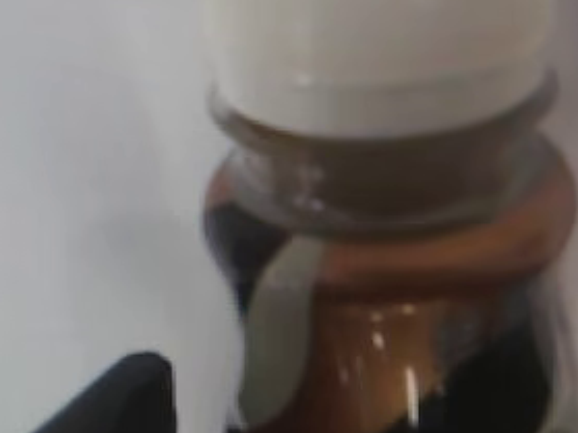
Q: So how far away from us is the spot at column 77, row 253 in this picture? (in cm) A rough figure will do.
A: 14 centimeters, roughly.
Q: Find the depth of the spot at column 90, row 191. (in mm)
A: Close to 134 millimeters.
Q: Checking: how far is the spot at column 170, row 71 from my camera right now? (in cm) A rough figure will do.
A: The spot at column 170, row 71 sits about 12 centimeters away.
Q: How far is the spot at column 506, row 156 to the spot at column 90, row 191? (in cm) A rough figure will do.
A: I get 7 centimeters.
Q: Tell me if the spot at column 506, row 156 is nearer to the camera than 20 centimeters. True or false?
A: True.
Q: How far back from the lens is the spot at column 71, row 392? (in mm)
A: Maybe 153 millimeters.
